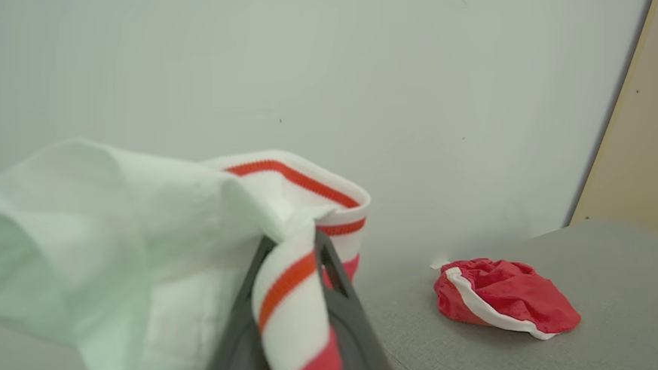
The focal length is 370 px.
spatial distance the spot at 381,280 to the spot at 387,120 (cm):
43.7
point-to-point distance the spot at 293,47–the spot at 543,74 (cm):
85.3
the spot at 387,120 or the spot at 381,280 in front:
spot at 387,120
